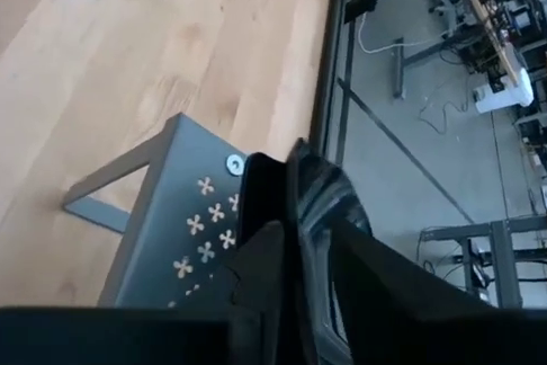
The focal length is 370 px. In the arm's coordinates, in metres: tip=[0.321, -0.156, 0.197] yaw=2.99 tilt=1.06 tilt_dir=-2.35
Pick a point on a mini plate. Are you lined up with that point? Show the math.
Mini plate: pixel (317, 207)
Going straight down, the gripper lands at: (304, 234)
Gap right in the image ≈ 0.003 m
Gap up in the image ≈ 0.009 m
Image right, in the arm's axes = (cos(yaw), sin(yaw)) = (cos(2.99), sin(2.99)) = (-0.989, 0.151)
Image up, in the arm's axes = (-sin(yaw), cos(yaw)) = (-0.151, -0.989)
Move = gap right × image right + gap up × image up = 0.003 × (-0.989, 0.151) + 0.009 × (-0.151, -0.989) = (-0.004, -0.008) m
New position = tip + move = (0.321, -0.156) + (-0.004, -0.008) = (0.317, -0.164) m
Length of the move = √((-0.004)² + (-0.008)²) = 0.009 m
Lined up (within 0.02 m)? 0.009 < 0.02, so yes
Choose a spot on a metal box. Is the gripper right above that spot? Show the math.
Metal box: pixel (171, 249)
Going straight down, the gripper lands at: (304, 234)
Gap right in the image ≈ -0.016 m
Gap up in the image ≈ 0.000 m
Image right, in the arm's axes = (cos(yaw), sin(yaw)) = (cos(2.99), sin(2.99)) = (-0.989, 0.151)
Image up, in the arm's axes = (-sin(yaw), cos(yaw)) = (-0.151, -0.989)
Move = gap right × image right + gap up × image up = -0.016 × (-0.989, 0.151) + 0.000 × (-0.151, -0.989) = (0.016, -0.002) m
New position = tip + move = (0.321, -0.156) + (0.016, -0.002) = (0.337, -0.158) m
Length of the move = √(0.016² + (-0.002)²) = 0.016 m
Lined up (within 0.02 m)? 0.016 < 0.02, so yes
